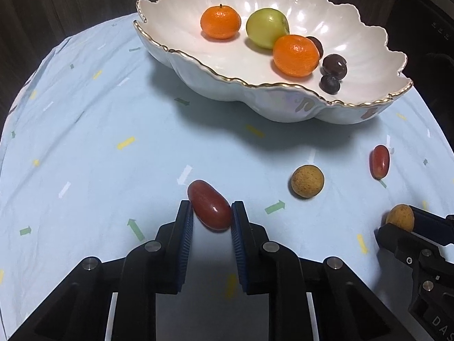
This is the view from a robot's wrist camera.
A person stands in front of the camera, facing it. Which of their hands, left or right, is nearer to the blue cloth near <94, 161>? Right.
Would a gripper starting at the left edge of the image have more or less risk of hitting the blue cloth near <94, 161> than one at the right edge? More.
